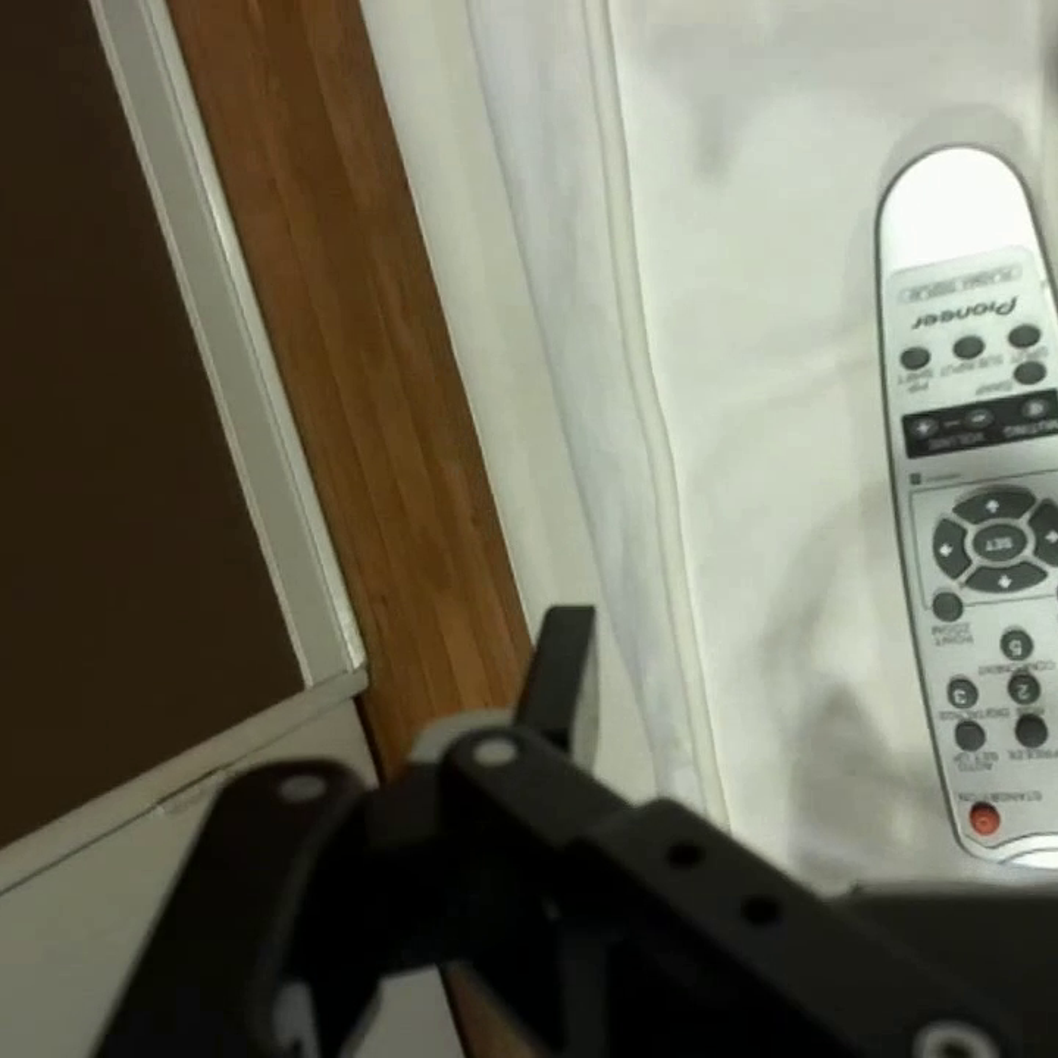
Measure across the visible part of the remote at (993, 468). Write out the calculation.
Real size ≈ 17.0 cm
Edge pixels: (943, 149), (1056, 866)
Size in the image = √((1056 − 943)² + (866 − 149)²) = 726 px
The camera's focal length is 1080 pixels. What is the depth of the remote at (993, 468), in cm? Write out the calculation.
Depth = focal length × real size / size in the image = 1080 × 17.0 / 726 = 25.3 cm
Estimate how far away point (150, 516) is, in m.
1.505
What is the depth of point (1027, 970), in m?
0.087
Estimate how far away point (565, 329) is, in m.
0.316
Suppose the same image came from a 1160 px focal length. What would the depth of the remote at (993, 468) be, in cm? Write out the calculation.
Depth = focal length × real size / size in the image = 1160 × 17.0 / 726 = 27.2 cm
